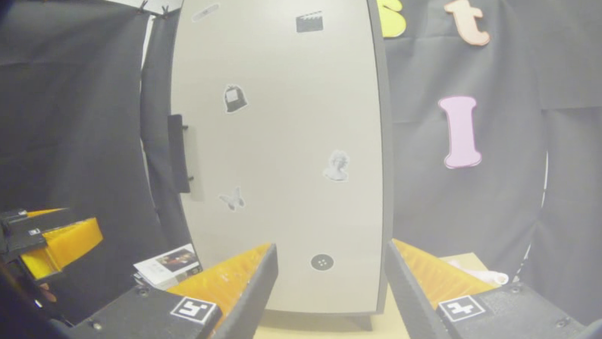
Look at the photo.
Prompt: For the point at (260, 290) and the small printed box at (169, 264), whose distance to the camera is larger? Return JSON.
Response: {"answer": "small printed box at (169, 264)"}

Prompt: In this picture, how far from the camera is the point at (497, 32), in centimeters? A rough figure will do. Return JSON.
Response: {"answer_cm": 53}

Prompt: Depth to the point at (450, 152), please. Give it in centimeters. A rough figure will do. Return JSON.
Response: {"answer_cm": 67}

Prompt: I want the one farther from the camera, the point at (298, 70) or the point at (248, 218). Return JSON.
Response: {"answer": "point at (248, 218)"}

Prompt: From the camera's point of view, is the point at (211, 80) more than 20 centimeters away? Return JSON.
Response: {"answer": true}

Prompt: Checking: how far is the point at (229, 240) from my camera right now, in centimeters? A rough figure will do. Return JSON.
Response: {"answer_cm": 38}

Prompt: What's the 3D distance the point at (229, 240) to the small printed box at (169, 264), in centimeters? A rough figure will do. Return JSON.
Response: {"answer_cm": 36}

